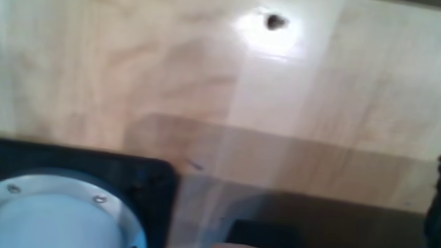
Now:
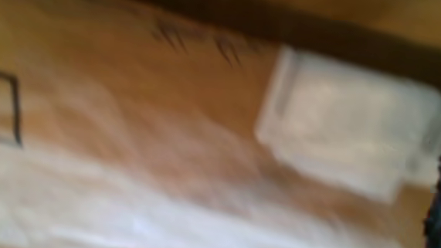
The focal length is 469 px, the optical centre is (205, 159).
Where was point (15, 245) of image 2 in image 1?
out of view
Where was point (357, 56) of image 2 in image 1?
out of view
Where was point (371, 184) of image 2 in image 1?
out of view
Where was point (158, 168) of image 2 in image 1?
out of view
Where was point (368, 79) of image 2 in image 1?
out of view
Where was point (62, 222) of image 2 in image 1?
out of view
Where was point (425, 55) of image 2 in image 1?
out of view
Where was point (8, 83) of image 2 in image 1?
out of view
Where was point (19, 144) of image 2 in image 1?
out of view
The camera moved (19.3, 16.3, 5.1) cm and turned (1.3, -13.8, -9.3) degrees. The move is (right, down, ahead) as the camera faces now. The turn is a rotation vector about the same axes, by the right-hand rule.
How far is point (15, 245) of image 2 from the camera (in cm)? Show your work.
Same point in image 1: out of view, so can't triangulate
Depth ≈ 31.2 cm
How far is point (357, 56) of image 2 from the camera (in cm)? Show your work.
Same point in image 1: out of view, so can't triangulate
Depth ≈ 25.0 cm
